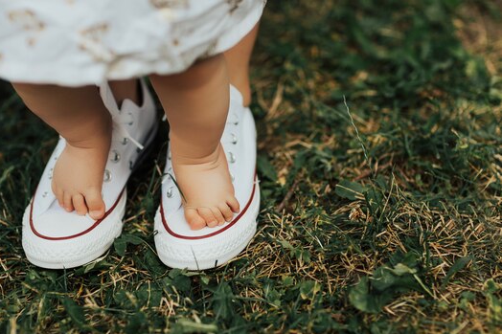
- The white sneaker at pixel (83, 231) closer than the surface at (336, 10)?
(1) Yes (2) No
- (1) Yes
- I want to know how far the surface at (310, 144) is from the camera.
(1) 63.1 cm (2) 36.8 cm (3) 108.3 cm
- (3) 108.3 cm
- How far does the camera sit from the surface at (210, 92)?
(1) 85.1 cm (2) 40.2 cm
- (1) 85.1 cm
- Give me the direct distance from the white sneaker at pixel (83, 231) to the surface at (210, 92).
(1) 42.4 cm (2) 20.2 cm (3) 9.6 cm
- (2) 20.2 cm
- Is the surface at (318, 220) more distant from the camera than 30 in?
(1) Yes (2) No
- (1) Yes
